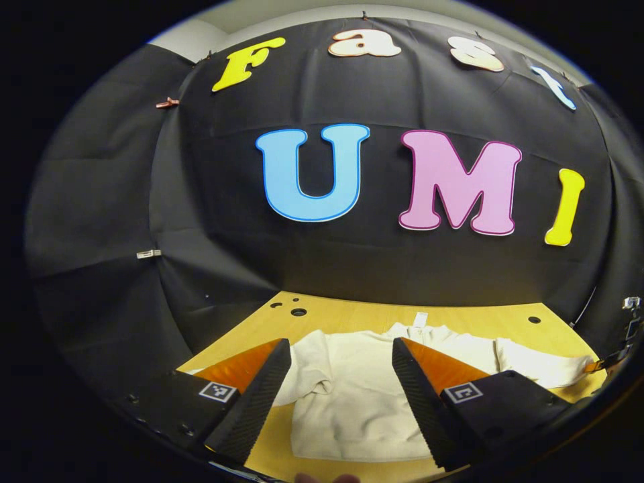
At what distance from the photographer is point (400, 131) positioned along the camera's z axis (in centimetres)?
47.0

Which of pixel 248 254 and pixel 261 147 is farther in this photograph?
pixel 248 254

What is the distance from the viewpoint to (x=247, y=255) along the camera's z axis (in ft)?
2.498

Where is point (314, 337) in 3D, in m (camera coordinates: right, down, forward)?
(-0.023, 0.272, 0.488)

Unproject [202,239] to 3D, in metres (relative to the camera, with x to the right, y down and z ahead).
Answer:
(-0.462, -0.013, 0.736)

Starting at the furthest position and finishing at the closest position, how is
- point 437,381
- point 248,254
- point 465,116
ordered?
point 248,254 → point 465,116 → point 437,381

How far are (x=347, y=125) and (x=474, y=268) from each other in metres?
0.598

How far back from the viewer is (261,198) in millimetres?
652

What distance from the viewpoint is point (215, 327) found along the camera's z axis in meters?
0.733

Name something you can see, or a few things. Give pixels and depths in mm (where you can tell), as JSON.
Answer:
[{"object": "shoulder", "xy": [310, 365]}, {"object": "wooden table", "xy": [471, 318], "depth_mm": 522}, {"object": "white long-sleeved garment", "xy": [351, 402], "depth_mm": 280}, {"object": "small tag", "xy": [420, 317], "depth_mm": 576}]

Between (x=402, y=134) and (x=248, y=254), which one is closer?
(x=402, y=134)

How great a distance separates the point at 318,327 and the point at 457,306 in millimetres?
476

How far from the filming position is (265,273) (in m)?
0.781

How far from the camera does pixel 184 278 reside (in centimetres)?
69.1

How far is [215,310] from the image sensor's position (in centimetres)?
74.5

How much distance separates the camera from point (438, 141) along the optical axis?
0.444m

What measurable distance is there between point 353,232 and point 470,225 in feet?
1.121

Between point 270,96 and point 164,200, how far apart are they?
0.558 meters
